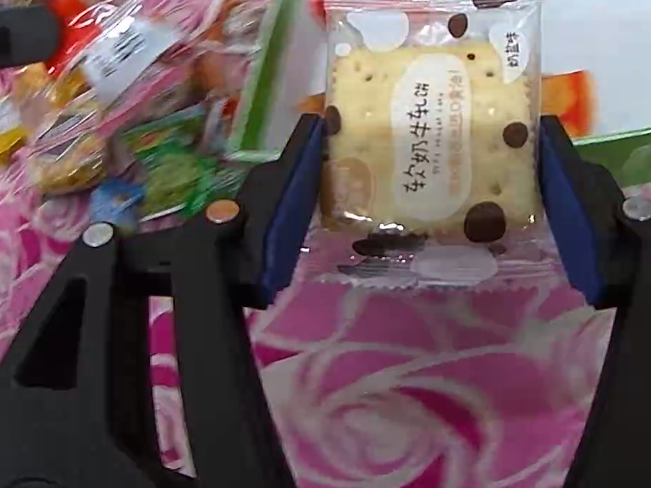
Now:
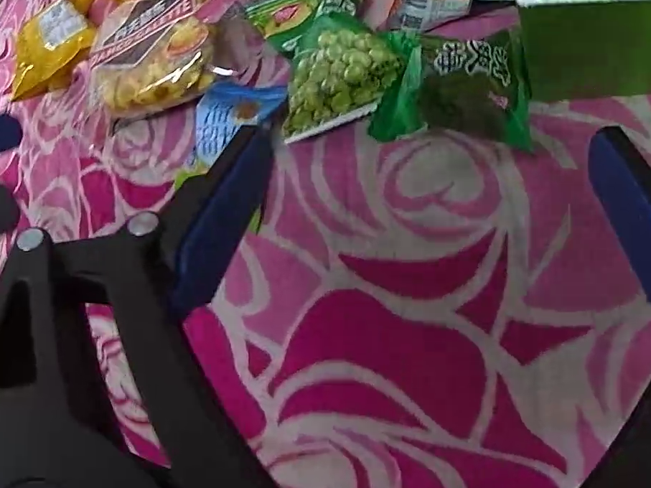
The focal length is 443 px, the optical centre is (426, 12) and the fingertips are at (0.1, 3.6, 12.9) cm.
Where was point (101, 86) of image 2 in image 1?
[36, 168]
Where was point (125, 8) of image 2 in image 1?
[52, 115]
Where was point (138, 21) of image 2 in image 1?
[61, 128]
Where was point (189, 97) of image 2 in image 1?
[92, 184]
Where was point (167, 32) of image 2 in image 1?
[79, 139]
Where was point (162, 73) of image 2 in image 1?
[77, 165]
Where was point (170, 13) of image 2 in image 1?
[80, 126]
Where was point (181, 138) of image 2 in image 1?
[87, 211]
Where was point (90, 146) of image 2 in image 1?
[25, 210]
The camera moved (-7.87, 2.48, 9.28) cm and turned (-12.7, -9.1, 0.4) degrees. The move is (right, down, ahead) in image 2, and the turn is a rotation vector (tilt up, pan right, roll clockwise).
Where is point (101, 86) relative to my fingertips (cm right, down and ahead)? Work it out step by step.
Same point in image 1: (36, 168)
Lens distortion: too large to triangulate
Estimated depth ≈ 17.8 cm
Right of the camera ≈ -16.5 cm
Down from the camera ≈ 3.7 cm
From the fingertips = (right, down, depth) − fingertips = (-16.5, 3.7, 17.8) − (0.1, 3.6, 12.9) = (-16.6, 0.1, 4.9) cm
Between the fingers? no
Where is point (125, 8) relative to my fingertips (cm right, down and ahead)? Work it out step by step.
Same point in image 1: (52, 115)
Lens distortion: too large to triangulate
Estimated depth ≈ 21.4 cm
Right of the camera ≈ -17.4 cm
Down from the camera ≈ -0.3 cm
From the fingertips = (right, down, depth) − fingertips = (-17.4, -0.3, 21.4) − (0.1, 3.6, 12.9) = (-17.5, -3.9, 8.5) cm
Between the fingers? no
